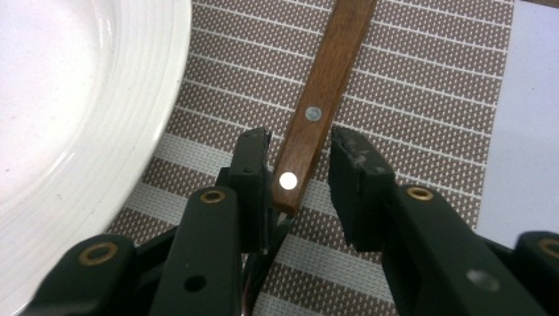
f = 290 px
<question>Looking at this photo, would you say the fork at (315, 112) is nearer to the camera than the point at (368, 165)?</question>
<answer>No</answer>
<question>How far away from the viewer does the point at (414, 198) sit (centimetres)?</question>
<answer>6.3 centimetres</answer>
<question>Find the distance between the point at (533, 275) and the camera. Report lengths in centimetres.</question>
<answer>5.1 centimetres</answer>
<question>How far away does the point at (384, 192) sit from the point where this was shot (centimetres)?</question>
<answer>6.8 centimetres</answer>
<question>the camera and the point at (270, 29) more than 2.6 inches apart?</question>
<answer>Yes</answer>
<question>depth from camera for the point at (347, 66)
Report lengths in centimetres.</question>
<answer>10.5 centimetres</answer>
